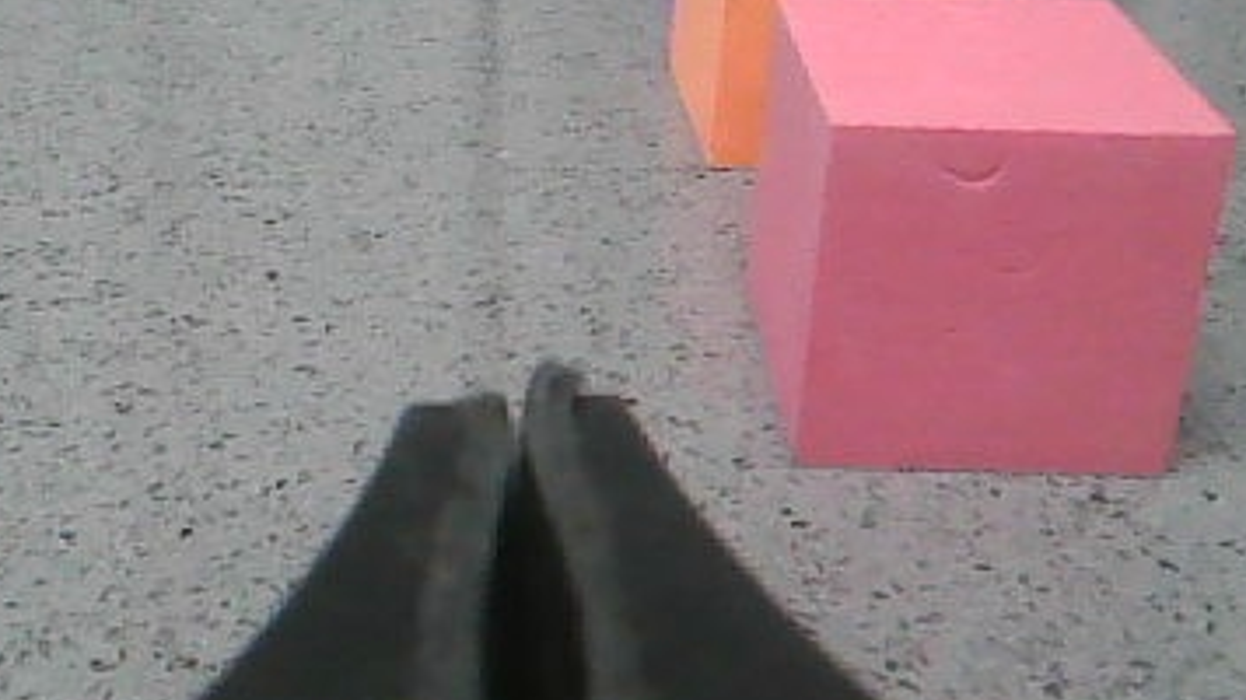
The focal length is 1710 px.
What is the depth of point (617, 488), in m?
0.10
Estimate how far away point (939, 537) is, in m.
0.26
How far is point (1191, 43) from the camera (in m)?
0.45
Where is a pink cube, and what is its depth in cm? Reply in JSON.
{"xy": [992, 176], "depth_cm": 25.1}
